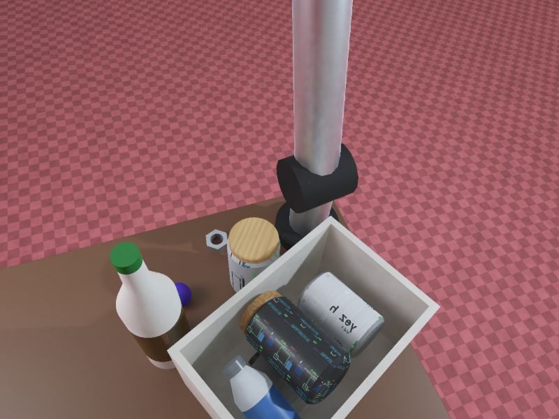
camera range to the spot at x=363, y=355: 27.0 in
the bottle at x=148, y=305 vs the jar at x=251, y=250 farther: the jar
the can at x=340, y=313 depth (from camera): 22.9 in
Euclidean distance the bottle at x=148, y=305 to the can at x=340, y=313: 10.1 in
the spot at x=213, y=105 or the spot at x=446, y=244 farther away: the spot at x=213, y=105
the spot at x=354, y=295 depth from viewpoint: 23.9 in
